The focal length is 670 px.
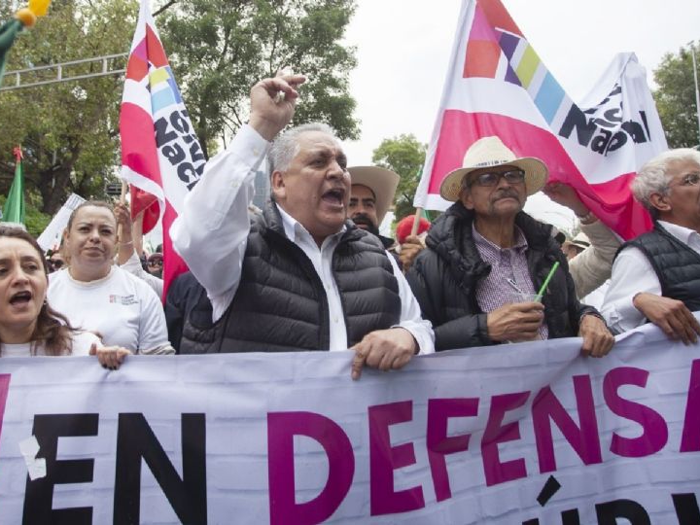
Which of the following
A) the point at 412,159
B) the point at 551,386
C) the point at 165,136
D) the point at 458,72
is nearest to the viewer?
the point at 551,386

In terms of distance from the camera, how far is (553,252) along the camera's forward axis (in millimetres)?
2850

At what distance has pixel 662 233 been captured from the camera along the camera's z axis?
9.95 ft

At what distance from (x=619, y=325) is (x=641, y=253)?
334 millimetres

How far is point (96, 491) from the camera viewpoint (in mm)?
2049

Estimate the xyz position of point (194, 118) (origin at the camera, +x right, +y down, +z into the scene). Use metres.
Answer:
(-5.06, -4.71, 21.96)

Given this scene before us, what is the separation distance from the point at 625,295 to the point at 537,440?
87 cm

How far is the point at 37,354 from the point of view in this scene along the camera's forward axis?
2.42m

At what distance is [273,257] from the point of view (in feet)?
7.51

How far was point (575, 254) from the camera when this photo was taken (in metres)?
6.55

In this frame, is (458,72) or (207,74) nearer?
(458,72)

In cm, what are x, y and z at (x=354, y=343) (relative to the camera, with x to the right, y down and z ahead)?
(1, 28, 231)

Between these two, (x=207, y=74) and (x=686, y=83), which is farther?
(x=686, y=83)

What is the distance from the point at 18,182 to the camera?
947 cm

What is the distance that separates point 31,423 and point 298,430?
2.76 ft

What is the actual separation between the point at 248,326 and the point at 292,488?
0.54 metres

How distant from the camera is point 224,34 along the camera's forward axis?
2211cm

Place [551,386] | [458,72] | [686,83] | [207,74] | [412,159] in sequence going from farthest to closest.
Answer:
[412,159] > [686,83] > [207,74] > [458,72] > [551,386]

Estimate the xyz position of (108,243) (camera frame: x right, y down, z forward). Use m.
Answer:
(-1.32, -0.10, 3.67)

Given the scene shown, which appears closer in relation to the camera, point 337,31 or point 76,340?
point 76,340

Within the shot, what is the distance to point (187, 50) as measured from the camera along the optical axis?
71.4 feet

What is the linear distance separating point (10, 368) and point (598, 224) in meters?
3.08

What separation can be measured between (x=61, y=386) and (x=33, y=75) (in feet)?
58.0
